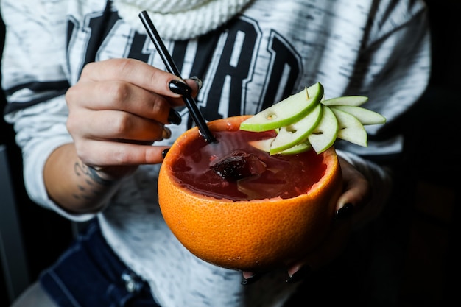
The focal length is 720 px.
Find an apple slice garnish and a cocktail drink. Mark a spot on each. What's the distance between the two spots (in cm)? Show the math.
Apple slice garnish: pixel (312, 121), depth ≈ 52.2 cm
Cocktail drink: pixel (248, 196), depth ≈ 51.3 cm
Difference in the image plane ≈ 7.1 cm
Depth difference = 52.2 - 51.3 = 0.9 cm
Straight-line distance = √(difference in the image plane² + depth difference²) = √(7.1² + 0.9²) = 7.2 cm
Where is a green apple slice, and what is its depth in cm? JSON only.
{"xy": [285, 110], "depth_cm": 53.4}
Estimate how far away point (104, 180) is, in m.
0.695
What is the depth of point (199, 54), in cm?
71.9
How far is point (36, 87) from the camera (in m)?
0.796
